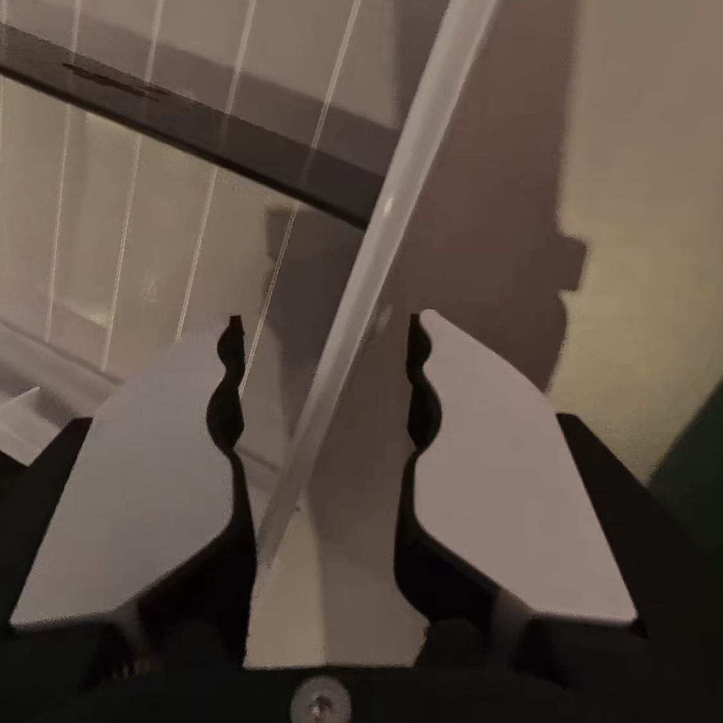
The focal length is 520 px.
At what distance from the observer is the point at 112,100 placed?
12.3 centimetres

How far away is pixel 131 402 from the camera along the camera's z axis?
0.09 metres

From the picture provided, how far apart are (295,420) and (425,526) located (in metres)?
0.15

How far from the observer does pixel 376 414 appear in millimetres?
206

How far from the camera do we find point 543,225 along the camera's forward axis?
165mm

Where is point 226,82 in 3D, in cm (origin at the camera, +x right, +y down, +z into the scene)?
(-4.8, -9.8, 17.6)

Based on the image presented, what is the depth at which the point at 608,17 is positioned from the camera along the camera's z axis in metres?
0.14

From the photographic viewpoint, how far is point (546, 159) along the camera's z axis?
0.16 metres

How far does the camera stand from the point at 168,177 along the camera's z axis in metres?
0.20

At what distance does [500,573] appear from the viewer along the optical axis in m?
0.07

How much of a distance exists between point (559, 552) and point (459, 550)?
0.044 ft

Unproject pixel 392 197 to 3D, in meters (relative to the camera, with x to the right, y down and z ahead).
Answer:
(0.005, -0.029, 0.092)

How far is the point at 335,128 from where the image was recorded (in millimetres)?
171

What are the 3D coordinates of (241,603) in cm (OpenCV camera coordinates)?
(-1.9, 3.7, 7.8)
